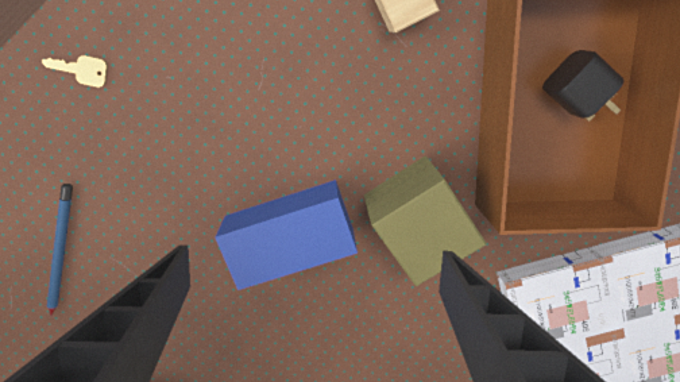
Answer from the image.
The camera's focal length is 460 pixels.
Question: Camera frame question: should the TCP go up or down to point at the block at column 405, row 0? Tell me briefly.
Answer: Direction: up.

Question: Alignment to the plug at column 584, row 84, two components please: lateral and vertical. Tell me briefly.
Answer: Slide 18.7 centimetres right and 3.5 centimetres up.

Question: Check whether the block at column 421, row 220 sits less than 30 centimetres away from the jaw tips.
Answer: yep

